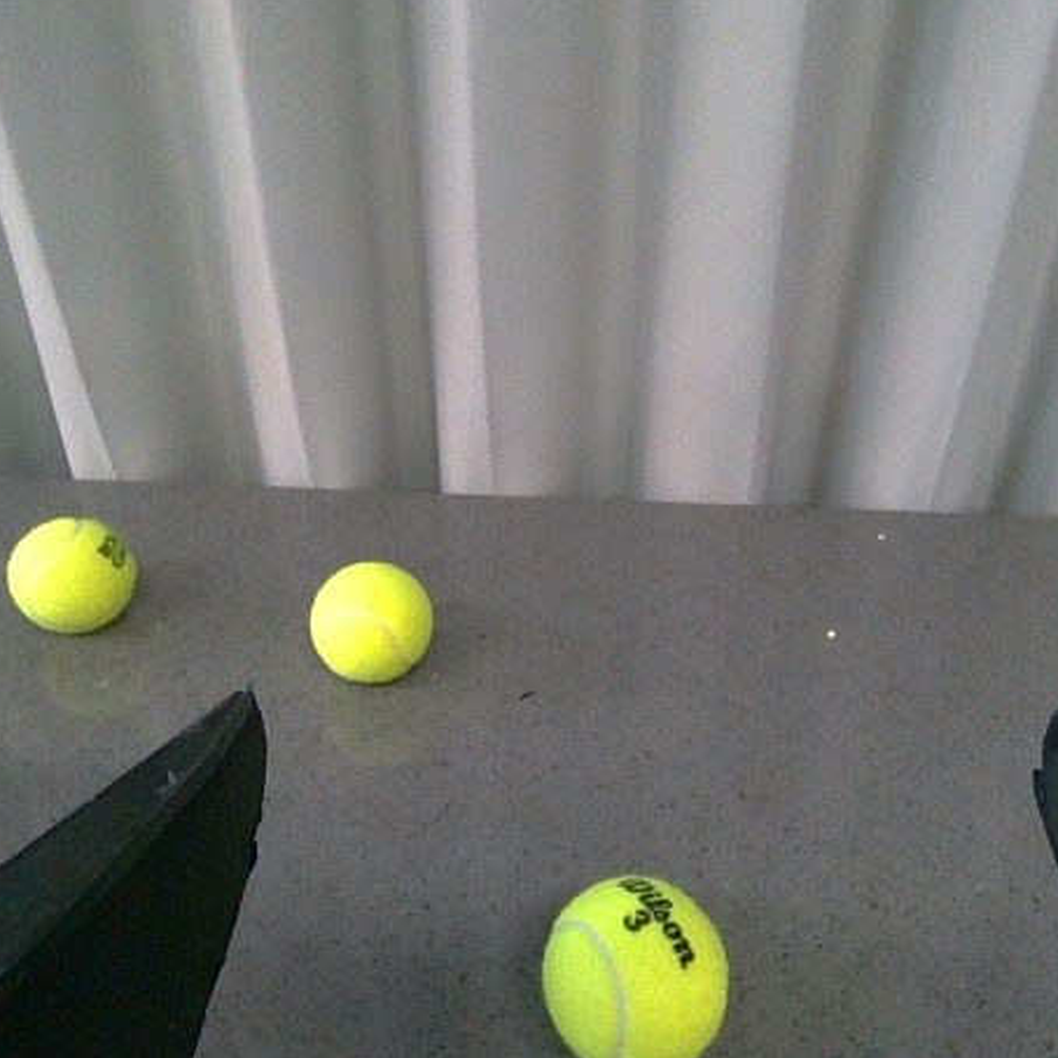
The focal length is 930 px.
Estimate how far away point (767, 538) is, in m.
0.675
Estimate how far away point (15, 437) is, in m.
0.739
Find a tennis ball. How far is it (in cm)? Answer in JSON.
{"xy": [636, 958], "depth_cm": 31.7}
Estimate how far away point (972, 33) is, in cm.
55.4
